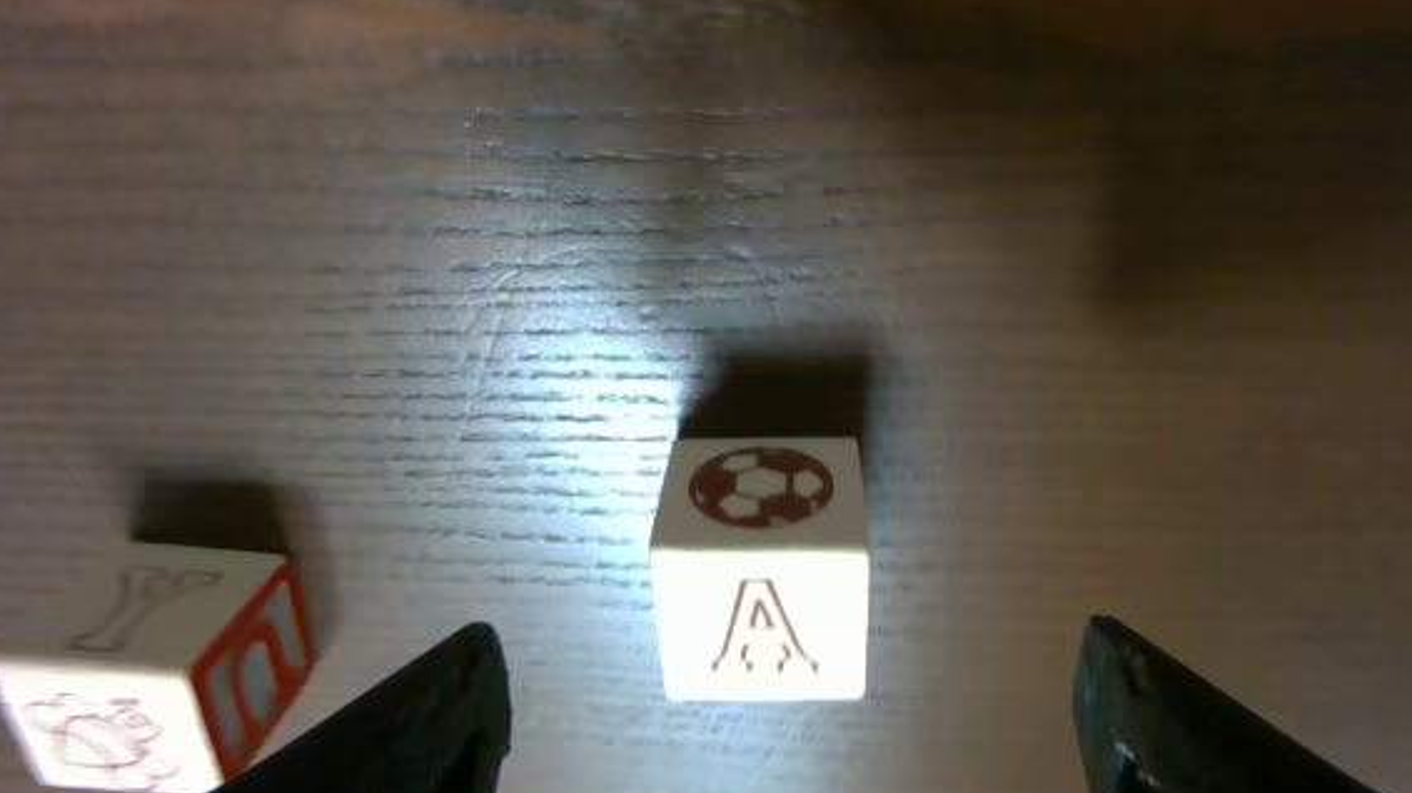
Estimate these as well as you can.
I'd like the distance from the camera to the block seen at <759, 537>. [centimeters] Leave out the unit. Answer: 11.2
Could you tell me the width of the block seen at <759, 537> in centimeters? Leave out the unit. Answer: 3.0
